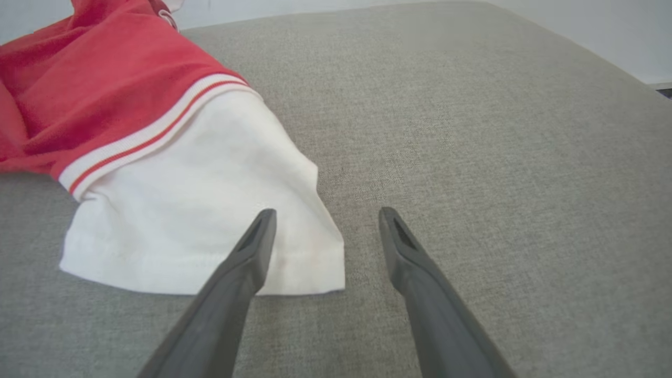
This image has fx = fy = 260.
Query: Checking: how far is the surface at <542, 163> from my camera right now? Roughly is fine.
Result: Approximately 15 centimetres.
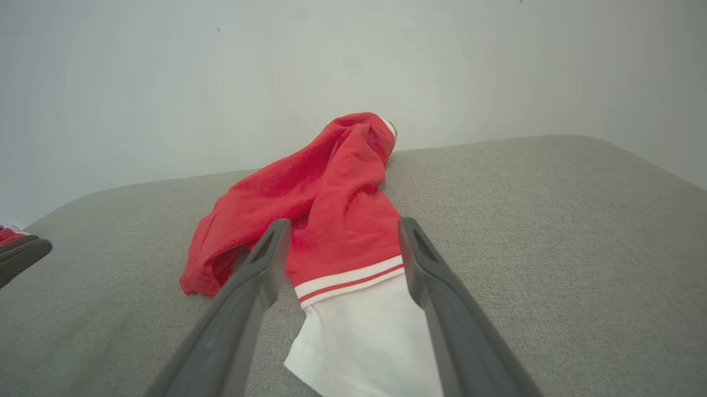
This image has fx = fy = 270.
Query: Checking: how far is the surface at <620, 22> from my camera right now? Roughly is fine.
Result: Approximately 47 centimetres.
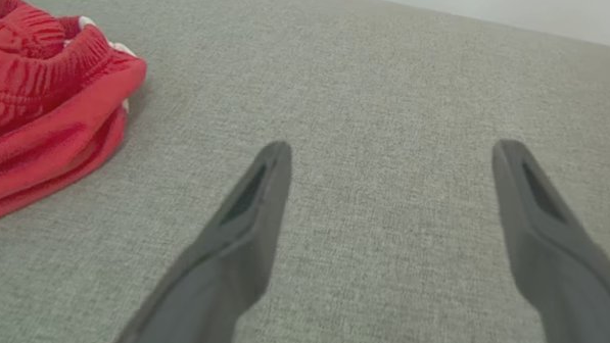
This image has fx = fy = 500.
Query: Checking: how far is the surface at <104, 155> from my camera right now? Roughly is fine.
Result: Approximately 24 centimetres.
